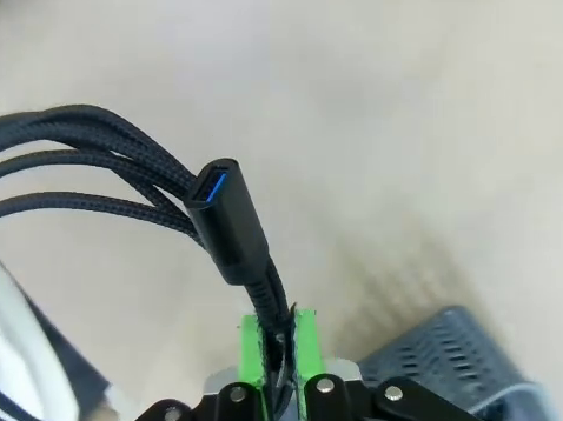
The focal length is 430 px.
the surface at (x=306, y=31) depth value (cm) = 28.0
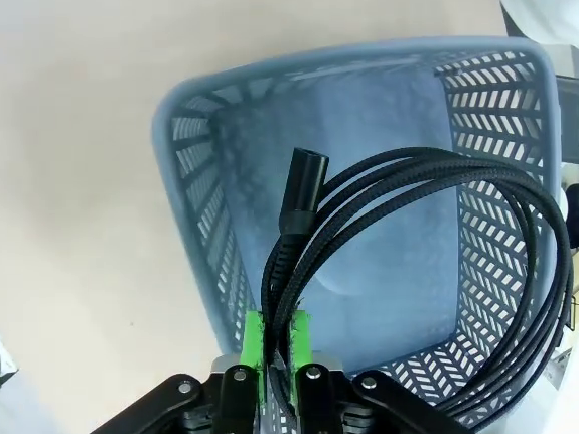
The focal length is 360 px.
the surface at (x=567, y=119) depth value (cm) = 88.2
